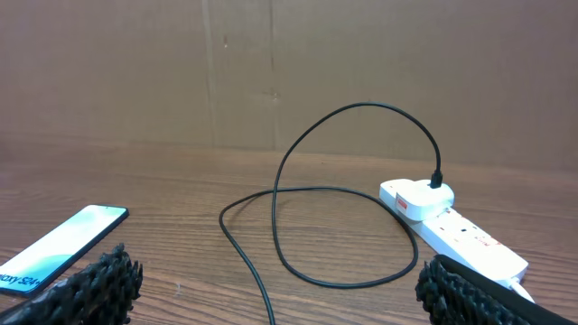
Question: sideways offset the phone vs gripper
Answer: 0.296 metres left

Question: From the fingertips, how far forward (along the gripper axis) is the phone?
Answer: 0.181 metres

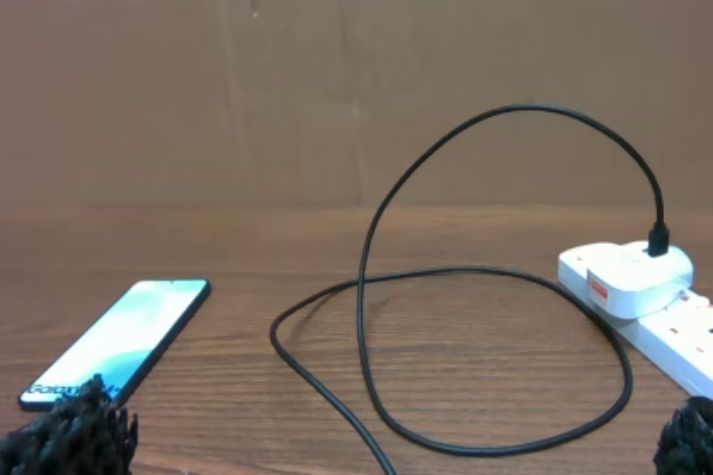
Question: sideways offset the phone vs gripper
Answer: 0.224 metres left

Question: From the fingertips, how far forward (along the gripper axis) is the phone?
Answer: 0.264 metres

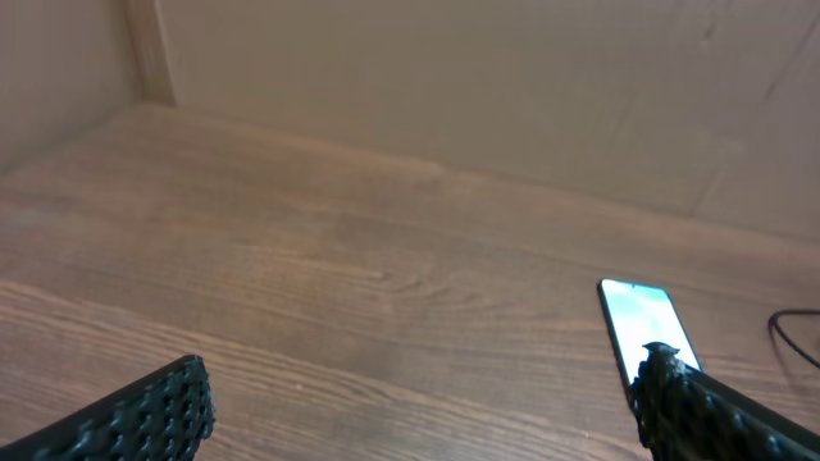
Question: sideways offset the phone vs gripper
Answer: 0.234 metres right

Question: From the fingertips, how far forward (along the gripper axis) is the phone?
Answer: 0.276 metres

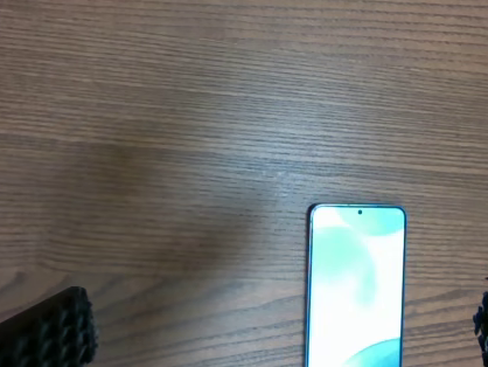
Question: sideways offset the phone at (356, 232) vs gripper
Answer: 0.060 metres right

Question: From the fingertips, how far forward (along the gripper axis) is the phone?
Answer: 0.162 metres

